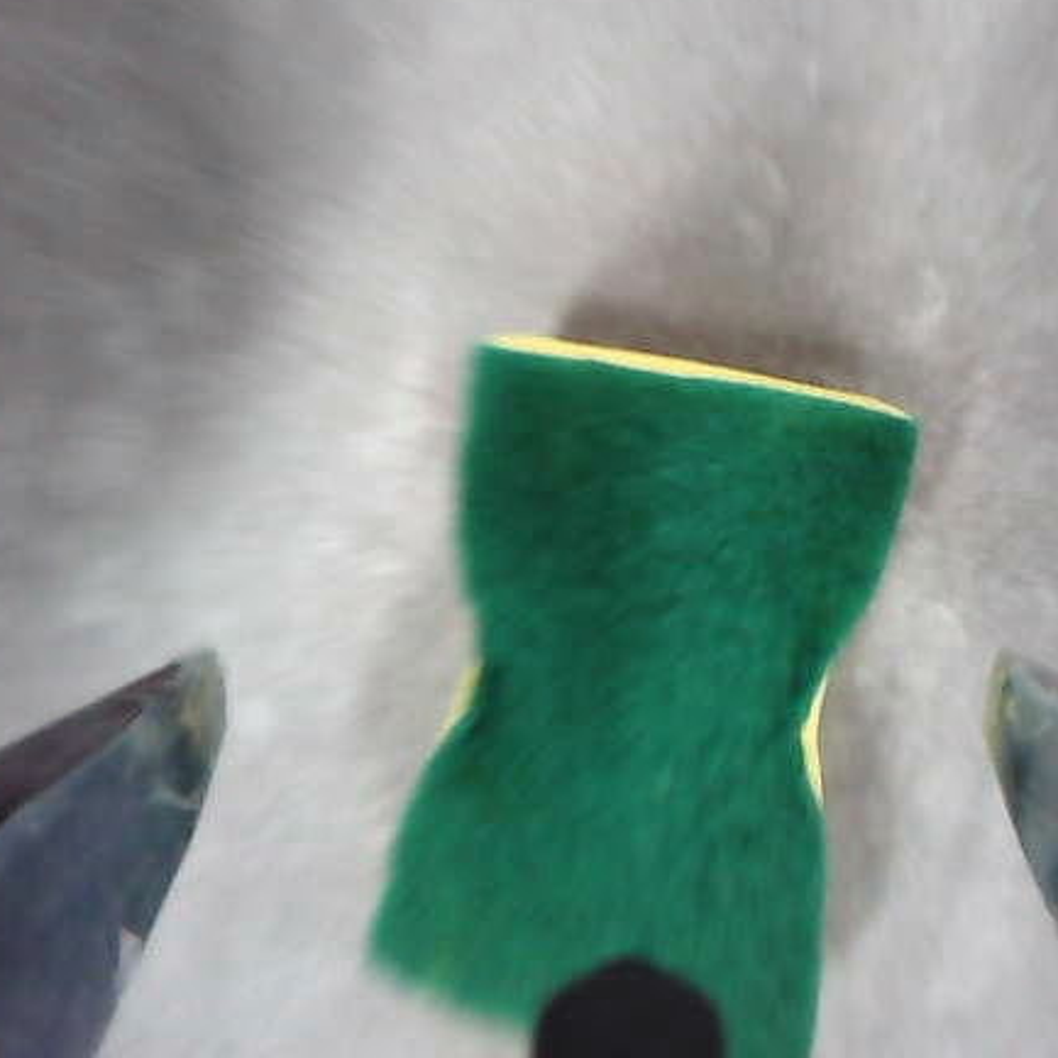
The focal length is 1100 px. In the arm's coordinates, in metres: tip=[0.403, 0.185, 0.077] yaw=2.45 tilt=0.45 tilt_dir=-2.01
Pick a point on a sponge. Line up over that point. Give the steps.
Sponge: at (680, 521)
Going straight down, the gripper lands at: (630, 658)
Error right in the image ~ 0.008 m
Error up in the image ~ 0.021 m
Image right, in the arm's axes = (cos(yaw), sin(yaw)) = (cos(2.45), sin(2.45)) = (-0.770, 0.638)
Image up, in the arm's axes = (-sin(yaw), cos(yaw)) = (-0.638, -0.770)
Move = error right * image right + error up * image up = 0.008 * (-0.770, 0.638) + 0.021 * (-0.638, -0.770) = (-0.020, -0.011) m
Target = tip + move = (0.403, 0.185) + (-0.020, -0.011) = (0.383, 0.174) m
Length of the move = sqrt((-0.020)**2 + (-0.011)**2) = 0.023 m
Lined up to begin with (within 0.02 m)? 0.023 >= 0.02, so no
